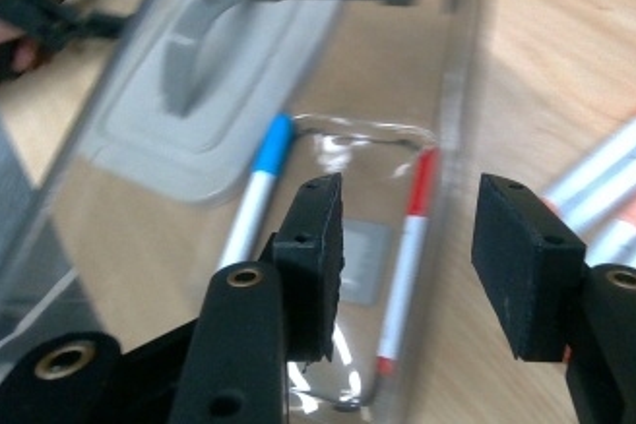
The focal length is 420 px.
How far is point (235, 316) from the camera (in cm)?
6.0
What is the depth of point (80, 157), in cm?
18.6
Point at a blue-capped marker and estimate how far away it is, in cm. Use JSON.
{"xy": [266, 167], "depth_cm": 28.9}
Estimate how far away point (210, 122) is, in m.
0.325
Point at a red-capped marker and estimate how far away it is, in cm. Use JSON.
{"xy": [412, 239], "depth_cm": 24.7}
